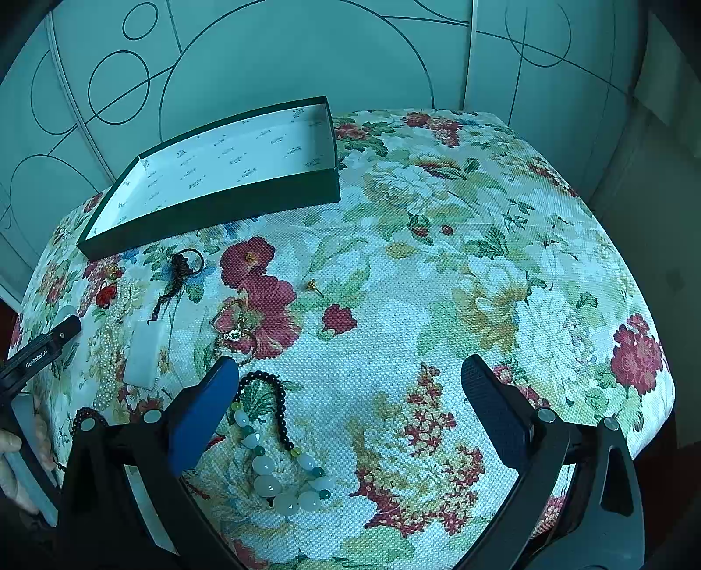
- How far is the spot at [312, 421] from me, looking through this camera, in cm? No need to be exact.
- 13 centimeters
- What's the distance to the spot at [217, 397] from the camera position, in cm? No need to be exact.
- 9 centimeters
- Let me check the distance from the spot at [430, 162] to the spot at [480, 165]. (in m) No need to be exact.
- 0.06 meters
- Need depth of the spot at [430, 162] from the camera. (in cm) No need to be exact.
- 26 centimeters
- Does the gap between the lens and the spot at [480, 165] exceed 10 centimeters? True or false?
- True
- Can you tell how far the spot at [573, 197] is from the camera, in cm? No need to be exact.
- 23 centimeters
